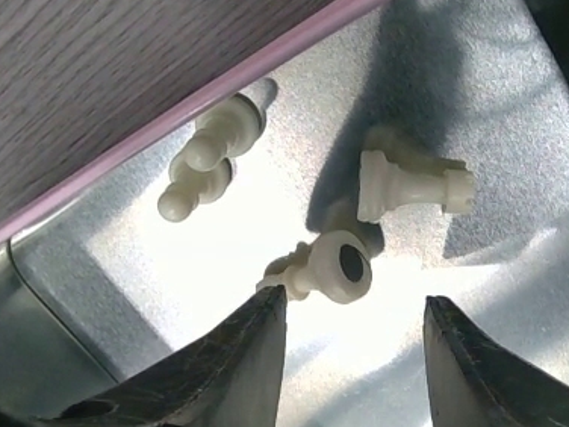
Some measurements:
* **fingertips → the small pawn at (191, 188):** 4.9 cm.
